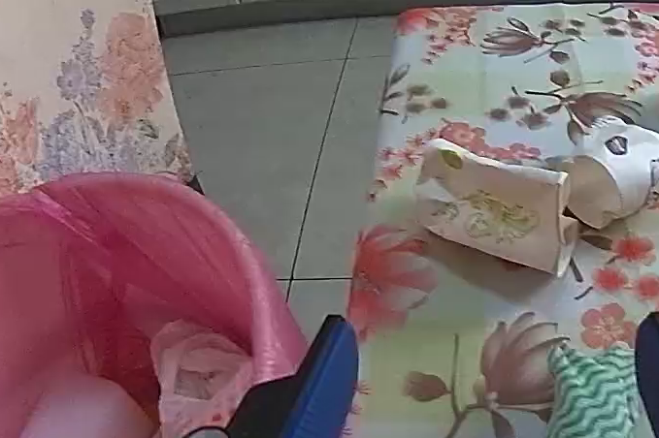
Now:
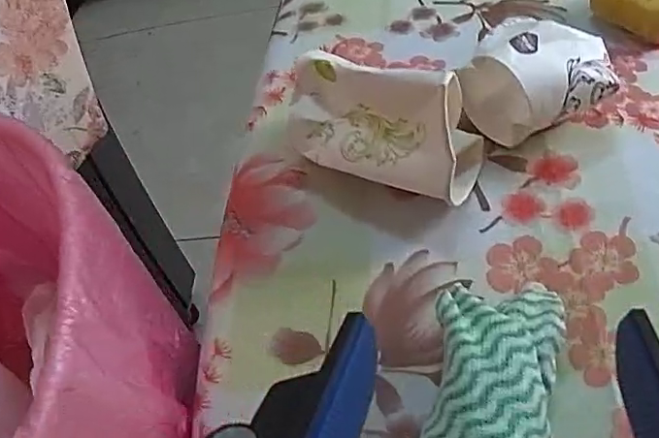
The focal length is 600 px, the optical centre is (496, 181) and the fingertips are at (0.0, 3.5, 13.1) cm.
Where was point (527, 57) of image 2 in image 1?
[619, 158]
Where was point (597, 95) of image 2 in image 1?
out of view
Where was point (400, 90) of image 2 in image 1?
[520, 183]
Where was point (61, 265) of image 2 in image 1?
[255, 317]
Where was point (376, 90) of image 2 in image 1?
[497, 181]
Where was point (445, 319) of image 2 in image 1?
[557, 368]
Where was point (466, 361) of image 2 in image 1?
[576, 399]
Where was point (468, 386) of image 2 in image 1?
[578, 418]
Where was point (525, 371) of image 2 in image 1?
[619, 408]
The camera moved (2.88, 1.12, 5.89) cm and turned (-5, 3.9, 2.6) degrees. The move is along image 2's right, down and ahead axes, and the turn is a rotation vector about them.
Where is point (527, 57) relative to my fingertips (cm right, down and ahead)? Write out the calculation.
Same point in image 1: (619, 158)
Lens distortion: small
With the camera's turn undone = (619, 158) rotated by (5, -3.9, -2.6) degrees = (575, 101)
Parallax in x = 575 − 527 = 48 px
Pixels from centre = 575 − 496 = 79 px
Depth = (focal length × move right − pixels from centre × move ahead) ÷ parallax = (600 × 2.88 − 79 × 5.89) ÷ 48 = (1728 − 465.31) ÷ 48 = 1262.69 ÷ 48 = 26.3 cm
Right of the camera = (x − centre x) × depth ÷ focal length = (527 − 496) × 26.3 ÷ 600 = 1.4 cm
Down from the camera = (y − centre y) × depth ÷ focal length = (57 − 181) × 26.3 ÷ 600 = -5.4 cm
From the fingertips = (right, down, depth) − fingertips = (1.4, -5.4, 26.3) − (0.0, 3.5, 13.1) = (1.4, -8.9, 13.2) cm
Would closing now pinch that exact spot? no
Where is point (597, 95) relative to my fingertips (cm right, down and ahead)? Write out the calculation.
Same point in image 1: out of view, so can't triangulate
Depth by eye ≈ 26.6 cm
Right of the camera ≈ 4.6 cm
Down from the camera ≈ -3.9 cm
From the fingertips = (right, down, depth) − fingertips = (4.6, -3.9, 26.6) − (0.0, 3.5, 13.1) = (4.6, -7.4, 13.5) cm
Would closing now pinch that exact spot? no
